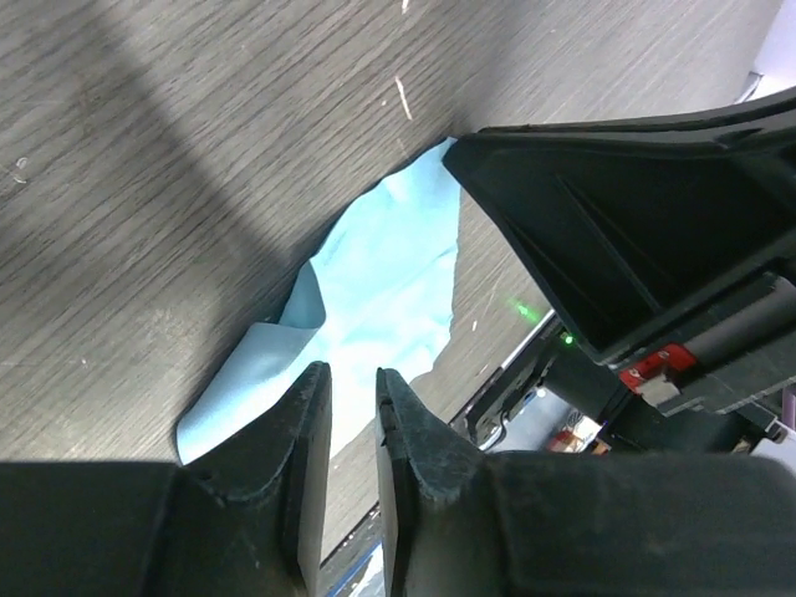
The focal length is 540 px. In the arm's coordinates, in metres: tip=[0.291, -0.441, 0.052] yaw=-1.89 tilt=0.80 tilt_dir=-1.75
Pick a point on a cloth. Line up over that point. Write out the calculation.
Cloth: pixel (392, 261)
Going straight down, the gripper lands at: (303, 329)
Gap right in the picture ≈ 0.047 m
Gap up in the picture ≈ -0.006 m, after correcting for the viewing angle (in raw pixels, the point is above the landing spot)
Picture right, in the arm's axes = (cos(yaw), sin(yaw)) = (cos(-1.89), sin(-1.89)) = (-0.314, -0.949)
Picture up, in the arm's axes = (-sin(yaw), cos(yaw)) = (0.949, -0.314)
Move = gap right · picture right + gap up · picture up = 0.047 · (-0.314, -0.949) + (-0.006) · (0.949, -0.314) = (-0.020, -0.043) m
Target = tip + move = (0.291, -0.441) + (-0.020, -0.043) = (0.271, -0.484) m
Distance to move = √((-0.020)² + (-0.043)²) = 0.047 m
Lined up to begin with (within 0.02 m)? 0.047 ≥ 0.02, so no
